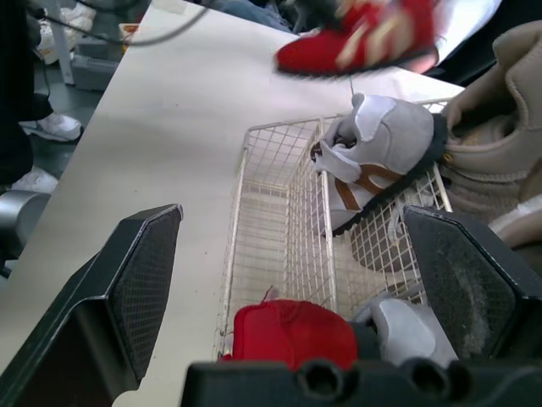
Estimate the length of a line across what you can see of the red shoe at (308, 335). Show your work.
Physical size ~ 5.9 cm
Edge pixels: (234, 326), (356, 342)
Size in pixels = sqrt((356 - 234)**2 + (342 - 326)**2) = 123 px
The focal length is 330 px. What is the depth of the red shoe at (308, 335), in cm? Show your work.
Distance = focal length * physical size / size in pixels = 330 * 5.9 / 123 = 15.8 cm
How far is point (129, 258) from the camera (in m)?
0.068
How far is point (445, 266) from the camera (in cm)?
8.1
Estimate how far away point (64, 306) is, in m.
0.058
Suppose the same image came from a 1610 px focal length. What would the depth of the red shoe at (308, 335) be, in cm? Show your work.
Distance = focal length * physical size / size in pixels = 1610 * 5.9 / 123 = 77.2 cm
